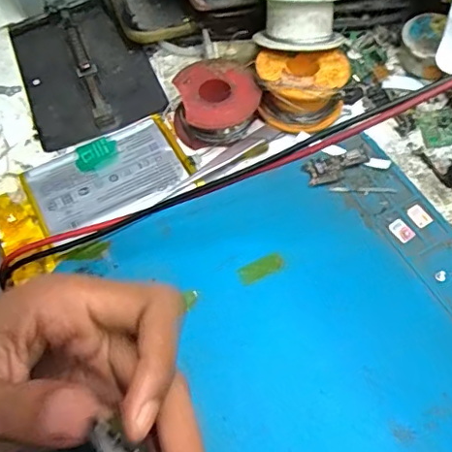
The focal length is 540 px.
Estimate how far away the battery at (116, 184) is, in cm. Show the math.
Endpoints: (36, 208), (176, 142)
Physical size ≈ 8.8 cm
Apparent size = sqrt((176 - 36)^2 + (208 - 142)^2) = 155 px
Distance from the camera = focal length * physical size / apparent size = 540 * 8.8 / 155 = 30.7 cm
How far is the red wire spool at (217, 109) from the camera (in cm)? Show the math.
Endpoints: (217, 59), (217, 146)
Physical size ≈ 5.1 cm
Apparent size = 146 - 59 = 87 px
Distance from the camera = focal length * physical size / apparent size = 540 * 5.1 / 87 = 31.7 cm
